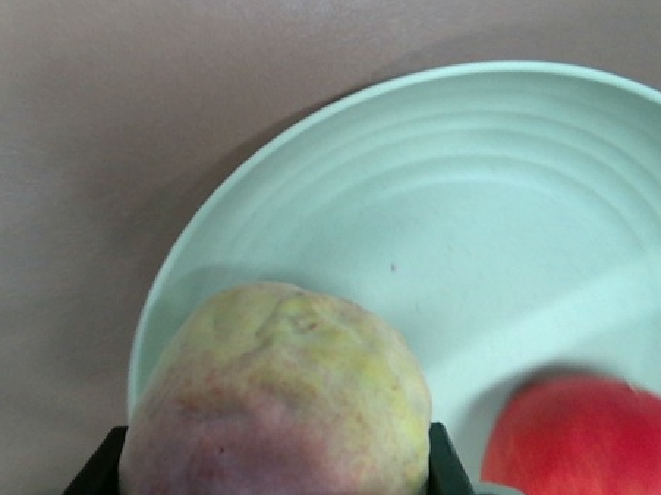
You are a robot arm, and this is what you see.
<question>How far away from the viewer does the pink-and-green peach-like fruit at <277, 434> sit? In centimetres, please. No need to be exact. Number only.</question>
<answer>12</answer>
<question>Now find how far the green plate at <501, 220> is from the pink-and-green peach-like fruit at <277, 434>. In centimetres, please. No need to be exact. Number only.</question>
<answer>12</answer>
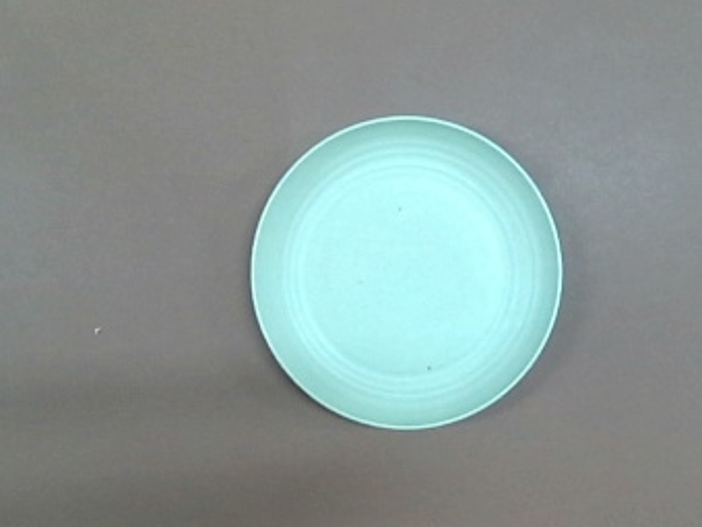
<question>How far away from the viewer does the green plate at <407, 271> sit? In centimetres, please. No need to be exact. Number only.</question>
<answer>60</answer>
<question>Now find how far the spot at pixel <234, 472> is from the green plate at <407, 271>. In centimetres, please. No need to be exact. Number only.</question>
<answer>20</answer>
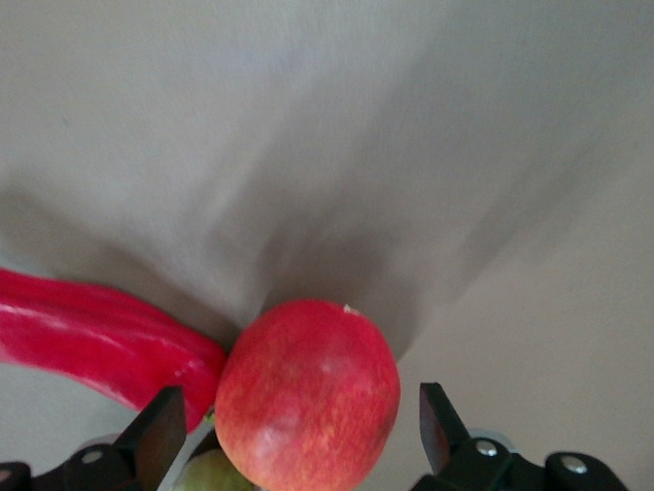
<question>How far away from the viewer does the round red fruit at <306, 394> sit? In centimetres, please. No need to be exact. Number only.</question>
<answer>13</answer>
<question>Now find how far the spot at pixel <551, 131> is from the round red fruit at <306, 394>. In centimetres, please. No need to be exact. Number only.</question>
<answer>15</answer>
